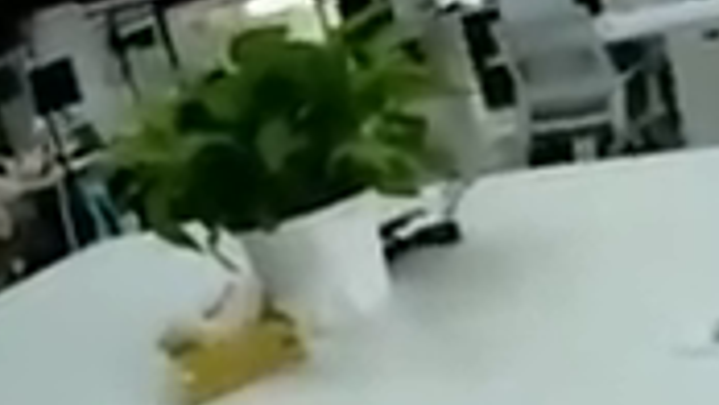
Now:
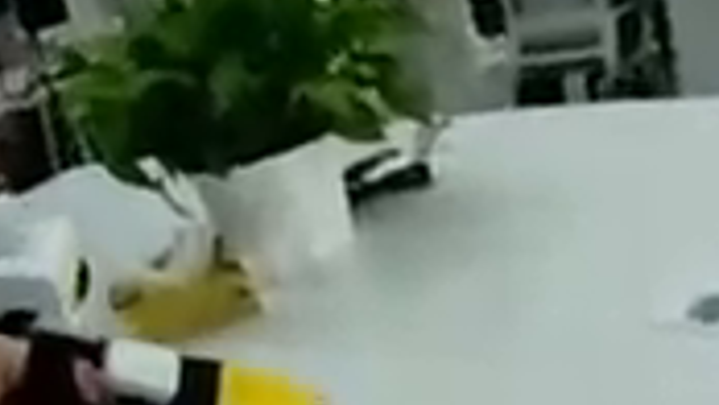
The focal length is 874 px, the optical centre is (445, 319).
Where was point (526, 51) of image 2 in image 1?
[537, 119]
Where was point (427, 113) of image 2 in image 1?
[454, 172]
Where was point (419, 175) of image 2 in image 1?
[447, 231]
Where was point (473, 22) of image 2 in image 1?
[480, 95]
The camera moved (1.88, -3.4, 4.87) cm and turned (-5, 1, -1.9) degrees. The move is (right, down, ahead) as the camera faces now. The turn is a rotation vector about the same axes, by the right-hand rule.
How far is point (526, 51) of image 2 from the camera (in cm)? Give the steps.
Same point in image 1: (537, 119)
Lens distortion: too large to triangulate
Depth ≈ 365.4 cm
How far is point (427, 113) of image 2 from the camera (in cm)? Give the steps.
Same point in image 1: (454, 172)
Lens distortion: small
Without the rotation = (454, 172) rotated by (5, -1, 1.9) degrees = (445, 92)
Disparity in y = 92 - 113 = -21 px
Pixels from centre = 92 - 319 = -227 px
Depth = (focal length * move down - pixels from centre * move ahead) / disparity = (874 * (-3.4) - (-227) * 4.87) / (-21) = (-2971.6 - (-1105.49)) / (-21) = -1866.11 / (-21) = 88.9 cm
